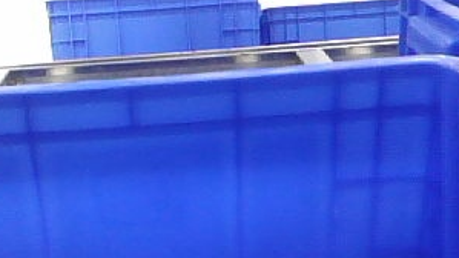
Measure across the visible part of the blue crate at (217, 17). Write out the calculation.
Physical span ≈ 40.5 cm
Opposite edges: (51, 30), (259, 15)
Apparent span = √((259 − 51)² + (30 − 15)²) = 209 px
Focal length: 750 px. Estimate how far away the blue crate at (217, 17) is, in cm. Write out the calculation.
Depth = focal length × physical span / apparent span = 750 × 40.5 / 209 = 145.3 cm
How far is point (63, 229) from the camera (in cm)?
52.3
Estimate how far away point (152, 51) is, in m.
1.473
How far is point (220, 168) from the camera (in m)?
0.505
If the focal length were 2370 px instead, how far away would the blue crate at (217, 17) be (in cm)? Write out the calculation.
Depth = focal length × physical span / apparent span = 2370 × 40.5 / 209 = 459.3 cm
